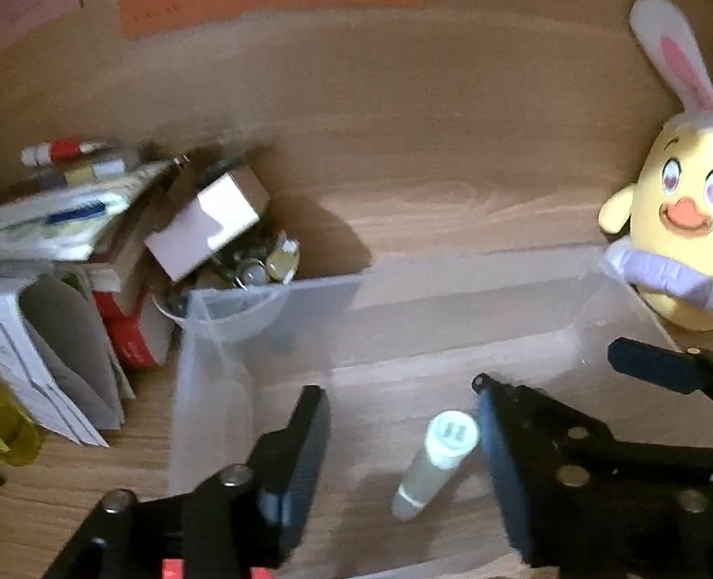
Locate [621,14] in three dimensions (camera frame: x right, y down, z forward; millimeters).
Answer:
(199, -218, 222)

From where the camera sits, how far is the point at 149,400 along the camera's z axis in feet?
0.852

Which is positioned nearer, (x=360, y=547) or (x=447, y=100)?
(x=360, y=547)

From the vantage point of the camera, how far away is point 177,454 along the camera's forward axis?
0.149 meters

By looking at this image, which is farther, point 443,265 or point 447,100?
point 447,100

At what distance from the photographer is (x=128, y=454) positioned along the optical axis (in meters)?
0.228

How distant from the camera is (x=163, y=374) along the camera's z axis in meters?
0.278

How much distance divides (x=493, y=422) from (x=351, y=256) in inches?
10.30

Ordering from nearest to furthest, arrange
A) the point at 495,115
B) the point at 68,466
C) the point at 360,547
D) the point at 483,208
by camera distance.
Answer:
the point at 360,547 < the point at 68,466 < the point at 495,115 < the point at 483,208

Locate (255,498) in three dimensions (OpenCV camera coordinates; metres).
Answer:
(-0.022, 0.042, 0.076)

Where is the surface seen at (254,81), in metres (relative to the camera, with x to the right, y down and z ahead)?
(-0.073, -0.140, 0.253)

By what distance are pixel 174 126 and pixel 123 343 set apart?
0.506 feet

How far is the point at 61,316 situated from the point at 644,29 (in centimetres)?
44.1

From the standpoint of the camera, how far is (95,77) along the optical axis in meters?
0.228

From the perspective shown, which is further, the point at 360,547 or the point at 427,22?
the point at 427,22

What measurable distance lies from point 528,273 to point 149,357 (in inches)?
10.12

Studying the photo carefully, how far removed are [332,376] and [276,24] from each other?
236 millimetres

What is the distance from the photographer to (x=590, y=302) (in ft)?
0.826

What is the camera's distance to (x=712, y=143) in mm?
203

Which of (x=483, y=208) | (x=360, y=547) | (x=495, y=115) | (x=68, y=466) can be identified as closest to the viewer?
(x=360, y=547)

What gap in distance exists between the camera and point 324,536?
19.2 cm

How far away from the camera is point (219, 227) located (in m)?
0.240

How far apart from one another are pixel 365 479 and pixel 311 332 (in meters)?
0.093
